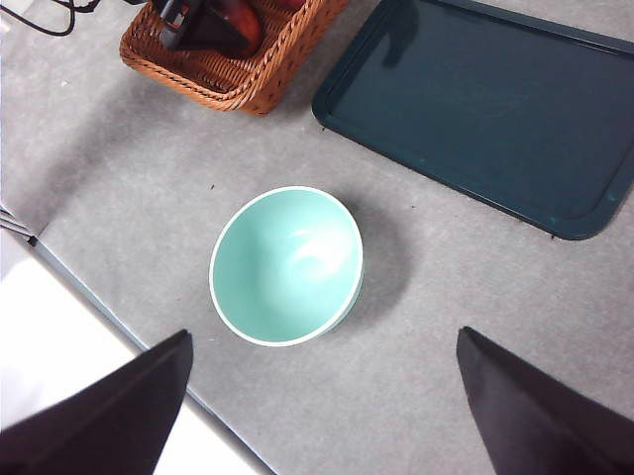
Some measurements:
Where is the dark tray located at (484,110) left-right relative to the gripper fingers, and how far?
5.1 inches right
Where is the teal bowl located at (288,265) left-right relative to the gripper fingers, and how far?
1.2 inches left
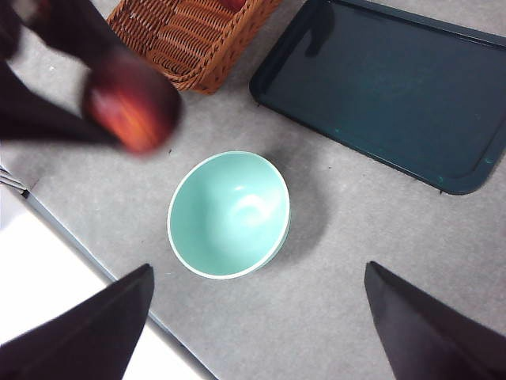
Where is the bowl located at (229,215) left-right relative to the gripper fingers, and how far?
1.3 inches left
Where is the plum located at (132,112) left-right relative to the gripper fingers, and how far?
2.2 inches left
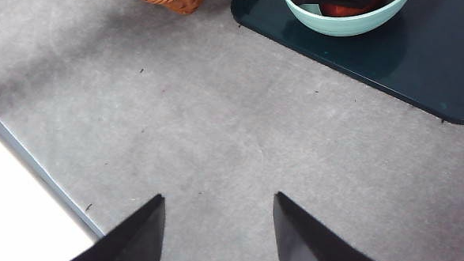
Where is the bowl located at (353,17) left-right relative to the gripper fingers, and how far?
4.2 inches right
